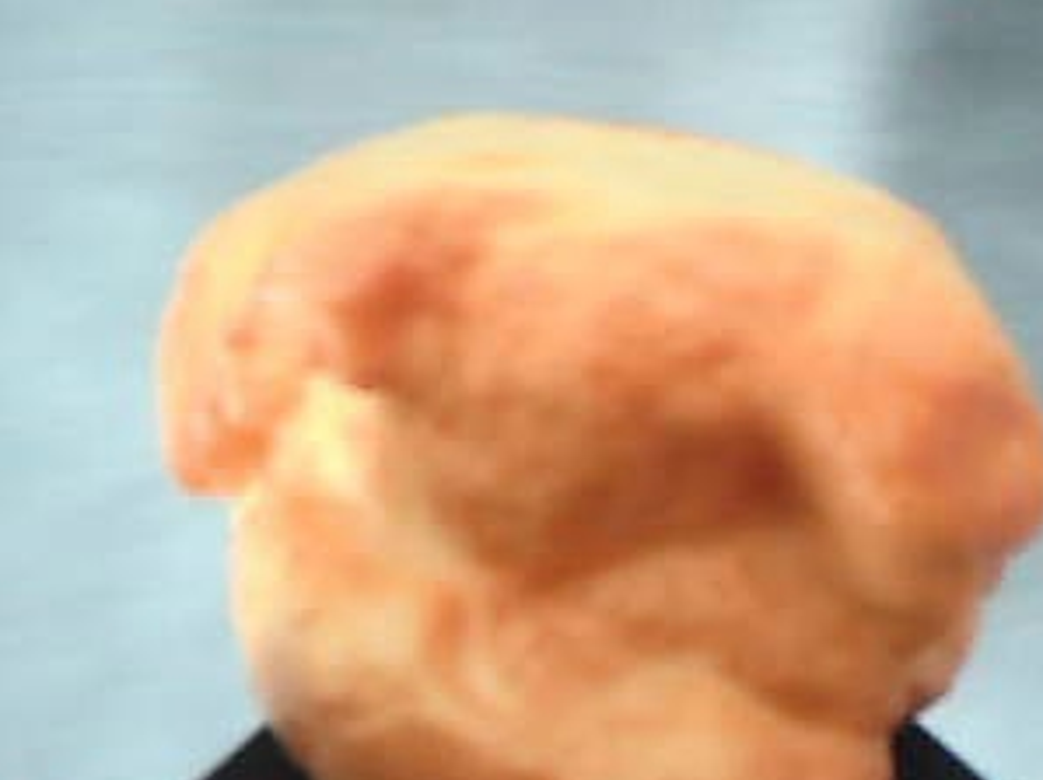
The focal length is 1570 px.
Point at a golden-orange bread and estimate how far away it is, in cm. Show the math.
Position in the image: (628, 442)
Endpoints: (158, 371), (956, 666)
Size in pixels = sqrt((956 - 158)^2 + (666 - 371)^2) = 851 px
True size ≈ 4.5 cm
Distance from the camera = focal length * true size / size in pixels = 1570 * 4.5 / 851 = 8.3 cm
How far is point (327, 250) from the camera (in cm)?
7.9
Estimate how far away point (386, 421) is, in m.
0.078
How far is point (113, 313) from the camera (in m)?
0.235
